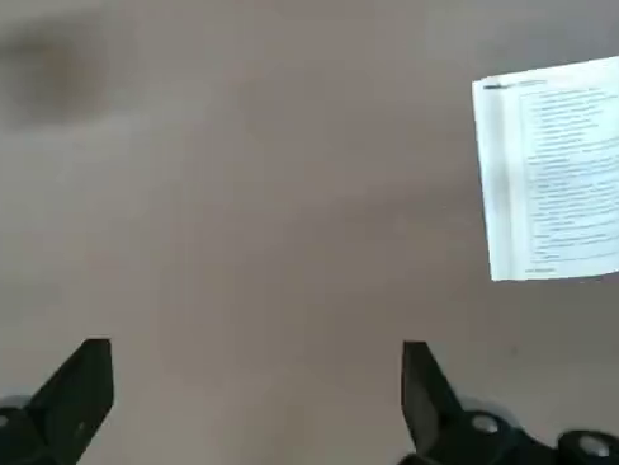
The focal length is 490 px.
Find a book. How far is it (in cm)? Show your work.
Pixel: (582, 168)
Endpoints: (579, 62), (601, 273)
Span in the image = sqrt((601 - 579)**2 + (273 - 62)**2) = 212 px
Actual span ~ 23.7 cm
Distance = focal length * actual span / span in the image = 490 * 23.7 / 212 = 54.8 cm
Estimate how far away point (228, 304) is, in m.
0.592
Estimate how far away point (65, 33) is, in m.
0.541
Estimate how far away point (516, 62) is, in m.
0.550
